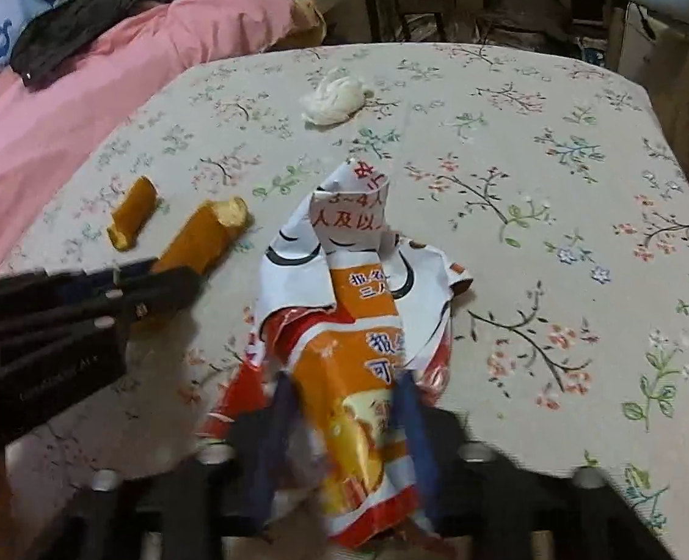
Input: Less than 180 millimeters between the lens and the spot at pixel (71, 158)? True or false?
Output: False
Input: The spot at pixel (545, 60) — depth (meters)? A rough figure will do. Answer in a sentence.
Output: The spot at pixel (545, 60) is at a depth of 0.27 meters.
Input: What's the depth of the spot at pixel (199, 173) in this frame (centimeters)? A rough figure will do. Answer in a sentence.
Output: Measured from the camera, the spot at pixel (199, 173) is 24 centimeters away.
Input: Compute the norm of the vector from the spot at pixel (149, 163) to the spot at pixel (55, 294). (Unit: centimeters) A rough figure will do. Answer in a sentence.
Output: A string stretched from the spot at pixel (149, 163) to the spot at pixel (55, 294) would measure 17 centimeters.
